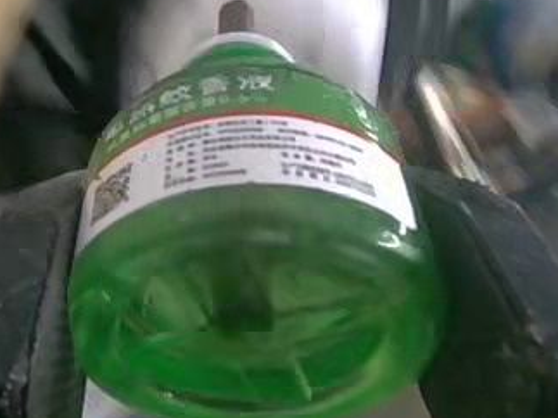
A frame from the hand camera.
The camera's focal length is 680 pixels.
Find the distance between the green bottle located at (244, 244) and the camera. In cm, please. 6.8
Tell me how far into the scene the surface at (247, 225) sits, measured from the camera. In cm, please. 6.7
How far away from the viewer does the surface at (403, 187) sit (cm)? 7.9
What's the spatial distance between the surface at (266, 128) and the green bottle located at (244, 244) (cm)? 1.3
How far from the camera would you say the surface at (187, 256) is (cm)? 6.9
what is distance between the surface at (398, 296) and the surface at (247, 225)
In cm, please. 1.8
